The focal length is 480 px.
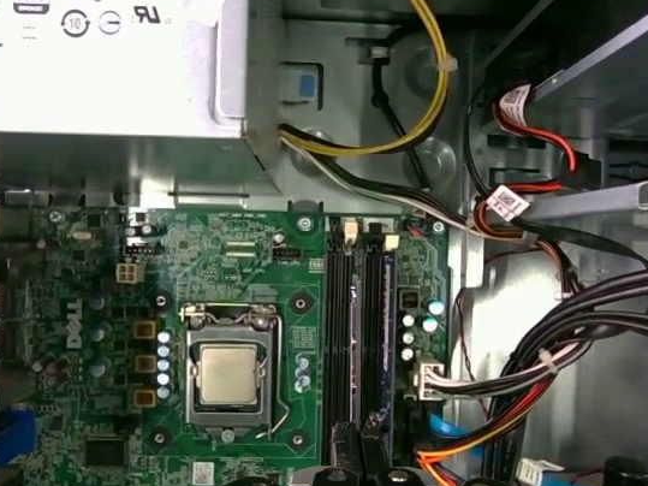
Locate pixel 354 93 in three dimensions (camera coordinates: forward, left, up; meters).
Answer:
(0.271, -0.017, 0.084)

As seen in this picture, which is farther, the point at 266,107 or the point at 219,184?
the point at 219,184

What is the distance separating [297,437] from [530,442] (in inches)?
5.61

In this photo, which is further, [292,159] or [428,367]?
[292,159]

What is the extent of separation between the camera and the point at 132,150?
0.138m

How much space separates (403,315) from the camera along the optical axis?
0.251 metres

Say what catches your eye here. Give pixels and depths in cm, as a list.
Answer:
- power supply (232, 82): 11.7 cm
- motherboard (248, 252): 25.8 cm
- white label (91, 46): 11.6 cm

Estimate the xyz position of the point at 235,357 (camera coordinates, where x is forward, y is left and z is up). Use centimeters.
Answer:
(25.1, 4.7, -6.1)

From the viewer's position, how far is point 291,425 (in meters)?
0.258

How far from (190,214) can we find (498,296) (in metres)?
0.181

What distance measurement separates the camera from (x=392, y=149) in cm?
22.5

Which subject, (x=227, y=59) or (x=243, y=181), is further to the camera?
(x=243, y=181)

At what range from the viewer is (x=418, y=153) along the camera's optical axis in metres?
0.273

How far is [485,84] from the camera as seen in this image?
0.253 m

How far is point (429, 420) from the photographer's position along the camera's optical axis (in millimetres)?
235

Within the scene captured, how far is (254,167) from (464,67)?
16.3cm

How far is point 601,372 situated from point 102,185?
0.305 m

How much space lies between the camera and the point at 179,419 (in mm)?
257
